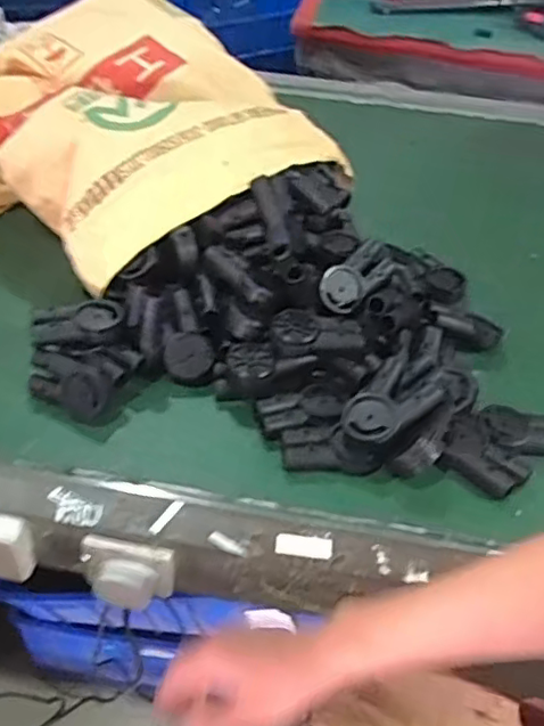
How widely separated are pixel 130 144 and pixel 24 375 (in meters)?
0.294

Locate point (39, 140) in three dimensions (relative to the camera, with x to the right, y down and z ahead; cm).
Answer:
(-26.9, -25.4, 77.6)

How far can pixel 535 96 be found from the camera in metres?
1.363

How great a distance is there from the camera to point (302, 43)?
4.412 ft

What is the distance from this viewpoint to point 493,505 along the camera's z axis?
26.86 inches

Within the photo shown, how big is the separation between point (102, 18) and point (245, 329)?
0.514 metres

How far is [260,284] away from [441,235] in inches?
20.00

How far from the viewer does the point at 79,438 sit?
68.0cm

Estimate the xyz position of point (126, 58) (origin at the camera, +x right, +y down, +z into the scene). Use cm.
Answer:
(-19.4, -40.0, 91.4)

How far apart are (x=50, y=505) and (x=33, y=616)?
53.4cm

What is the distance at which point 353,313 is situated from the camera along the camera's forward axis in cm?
78.4

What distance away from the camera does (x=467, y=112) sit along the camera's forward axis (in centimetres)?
130.1

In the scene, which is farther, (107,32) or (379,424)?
(107,32)

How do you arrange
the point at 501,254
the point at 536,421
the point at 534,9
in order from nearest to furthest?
1. the point at 536,421
2. the point at 501,254
3. the point at 534,9

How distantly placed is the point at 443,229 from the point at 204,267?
21.55 inches

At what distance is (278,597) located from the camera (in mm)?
640

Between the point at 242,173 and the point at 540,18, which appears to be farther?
the point at 540,18

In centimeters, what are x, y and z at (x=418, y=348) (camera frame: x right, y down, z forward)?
(16.2, -1.5, 76.5)

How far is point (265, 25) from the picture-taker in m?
2.657

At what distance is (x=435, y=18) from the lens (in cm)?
141.3

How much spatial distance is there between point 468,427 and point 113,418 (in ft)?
1.256

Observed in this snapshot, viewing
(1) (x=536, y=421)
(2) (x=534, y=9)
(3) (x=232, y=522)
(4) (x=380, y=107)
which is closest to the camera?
(3) (x=232, y=522)

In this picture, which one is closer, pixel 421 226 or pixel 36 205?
pixel 36 205
